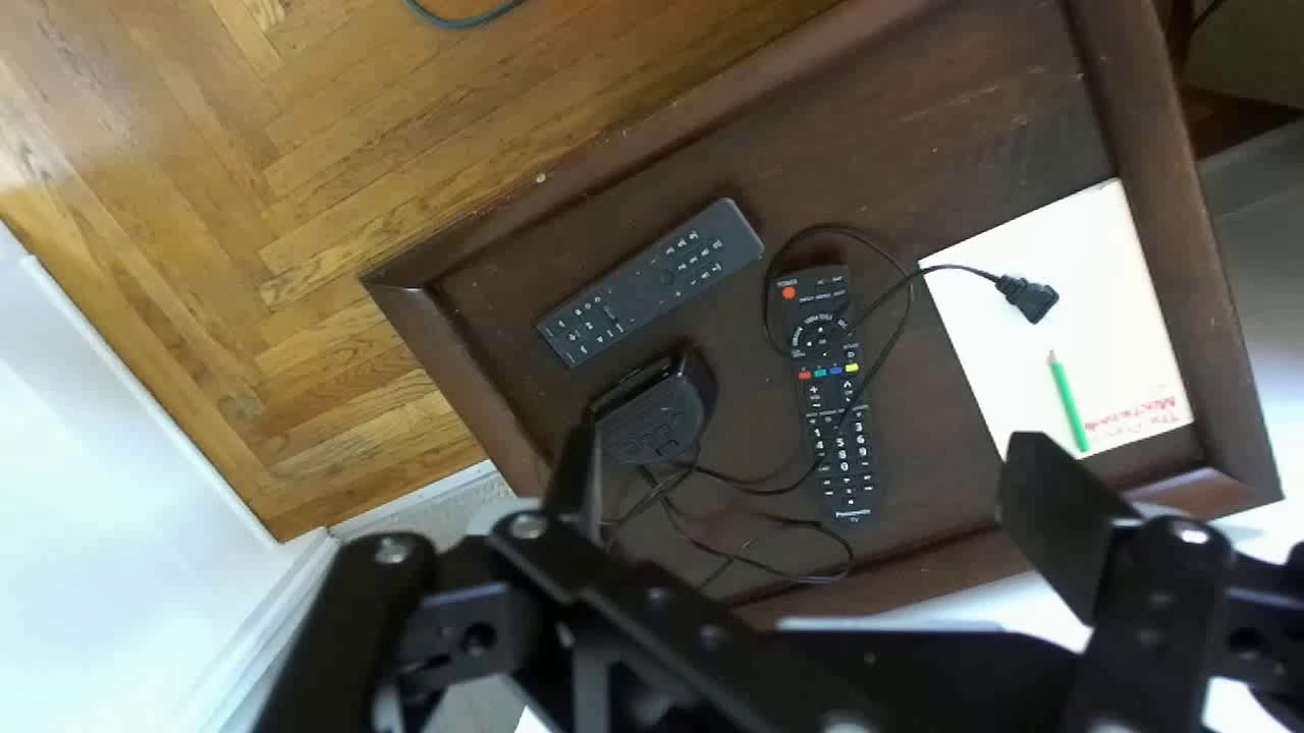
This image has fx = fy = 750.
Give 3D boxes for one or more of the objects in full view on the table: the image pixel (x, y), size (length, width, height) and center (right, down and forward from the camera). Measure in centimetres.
black remote control: [718, 241]; [16.6, 4.4, 2.5]; [-0.4, -5.7, 51.8] cm

